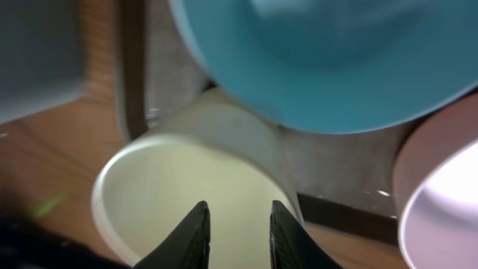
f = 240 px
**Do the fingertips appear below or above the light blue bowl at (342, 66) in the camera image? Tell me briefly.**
In the camera image, the fingertips are below the light blue bowl at (342, 66).

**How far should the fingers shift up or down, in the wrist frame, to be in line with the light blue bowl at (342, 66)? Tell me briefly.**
That's 5.0 centimetres up, gripper frame.

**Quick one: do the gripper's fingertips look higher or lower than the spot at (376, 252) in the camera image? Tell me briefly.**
In the camera image, the gripper's fingertips appear higher than the spot at (376, 252).

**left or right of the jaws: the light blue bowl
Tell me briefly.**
right

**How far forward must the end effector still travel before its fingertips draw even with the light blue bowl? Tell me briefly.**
Something like 5.8 centimetres.

